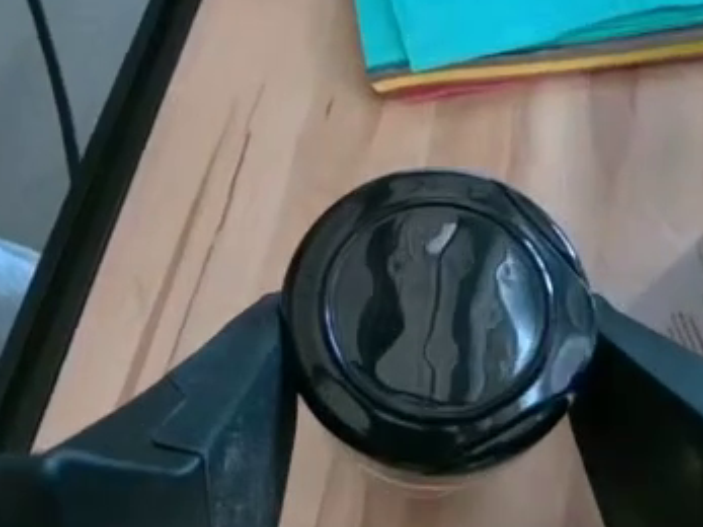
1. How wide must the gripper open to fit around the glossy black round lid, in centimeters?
approximately 4.0 cm
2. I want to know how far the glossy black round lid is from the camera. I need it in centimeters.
approximately 8.7 cm
